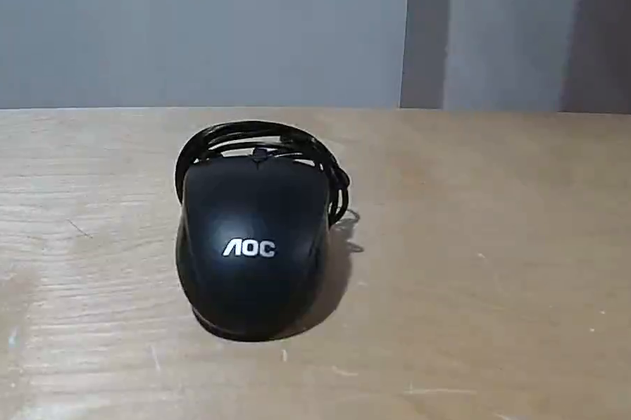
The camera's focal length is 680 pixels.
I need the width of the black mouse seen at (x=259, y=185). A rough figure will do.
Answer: 54 mm.
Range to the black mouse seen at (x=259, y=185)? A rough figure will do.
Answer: 254 mm.
